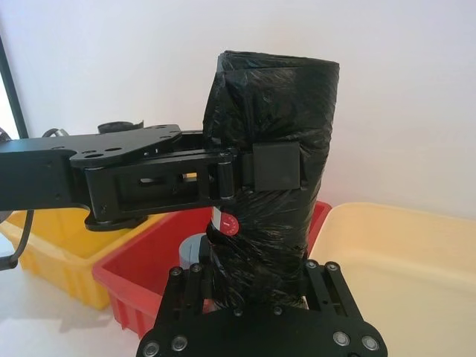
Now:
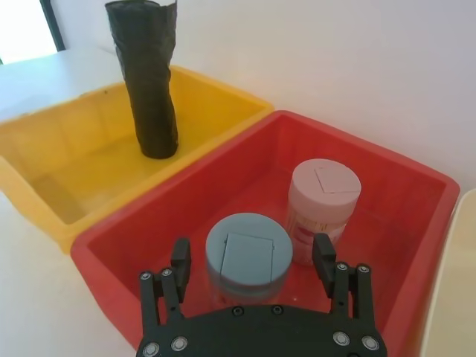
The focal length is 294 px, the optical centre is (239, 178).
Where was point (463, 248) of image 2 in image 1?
[345, 246]
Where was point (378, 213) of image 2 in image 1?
hidden
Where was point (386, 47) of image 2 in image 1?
hidden
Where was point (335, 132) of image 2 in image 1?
hidden
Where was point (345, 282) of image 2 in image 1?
on the gripper
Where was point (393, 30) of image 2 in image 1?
hidden
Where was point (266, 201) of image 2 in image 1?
hidden
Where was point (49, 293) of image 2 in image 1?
[63, 324]
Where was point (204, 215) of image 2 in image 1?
[174, 256]
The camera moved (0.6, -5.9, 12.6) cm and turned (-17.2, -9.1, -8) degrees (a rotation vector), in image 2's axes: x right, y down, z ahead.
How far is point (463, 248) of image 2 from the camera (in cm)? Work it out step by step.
Match in image 1: (345, 246)
Lens distortion: small
Corrected for the turn = (345, 246) rotated by (17.2, 9.1, 8) degrees = (392, 176)
Disparity in y = 176 - 248 = -72 px
Pixels from centre = 176 - 178 = -2 px
Depth = (focal length · move down - pixels from centre · move ahead) / disparity = (294 · (-5.9) - (-2) · 12.6) / (-72) = (-1734.6 - (-25.2)) / (-72) = -1709.4 / (-72) = 23.7 cm
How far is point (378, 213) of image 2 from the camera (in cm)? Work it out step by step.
Match in image 1: hidden, so can't triangulate
Estimated depth ≈ 28.7 cm
